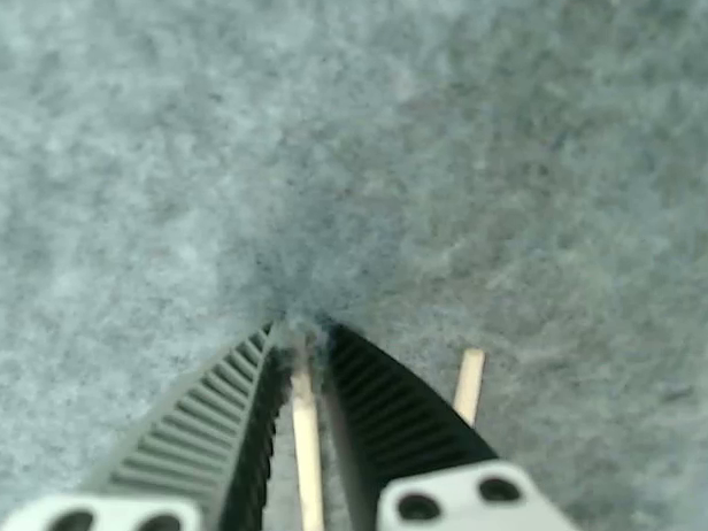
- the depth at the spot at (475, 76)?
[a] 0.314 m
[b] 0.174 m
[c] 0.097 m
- [c]
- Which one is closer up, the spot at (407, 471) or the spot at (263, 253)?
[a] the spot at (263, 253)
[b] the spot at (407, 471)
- [b]
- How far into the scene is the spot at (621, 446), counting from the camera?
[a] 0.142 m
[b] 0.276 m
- [a]
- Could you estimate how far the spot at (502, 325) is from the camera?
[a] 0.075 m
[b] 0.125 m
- [b]
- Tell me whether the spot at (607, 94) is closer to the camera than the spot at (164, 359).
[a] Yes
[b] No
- [a]
